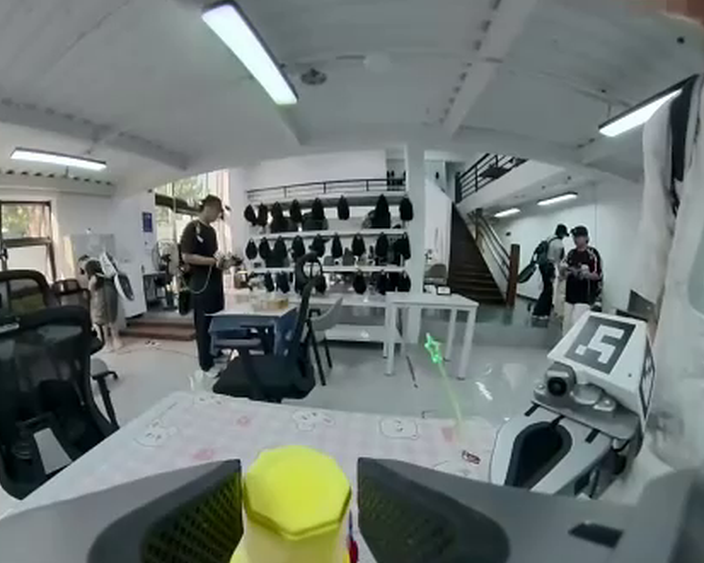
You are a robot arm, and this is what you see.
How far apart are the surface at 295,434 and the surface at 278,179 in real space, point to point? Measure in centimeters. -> Estimated: 834.4 centimeters.
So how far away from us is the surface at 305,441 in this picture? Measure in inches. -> Looks like 16.1 inches.
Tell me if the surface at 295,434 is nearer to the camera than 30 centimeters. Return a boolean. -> false
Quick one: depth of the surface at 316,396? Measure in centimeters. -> 204.1 centimeters.
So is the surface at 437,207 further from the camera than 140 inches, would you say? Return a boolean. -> true
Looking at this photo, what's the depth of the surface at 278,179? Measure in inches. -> It's roughly 304.3 inches from the lens.
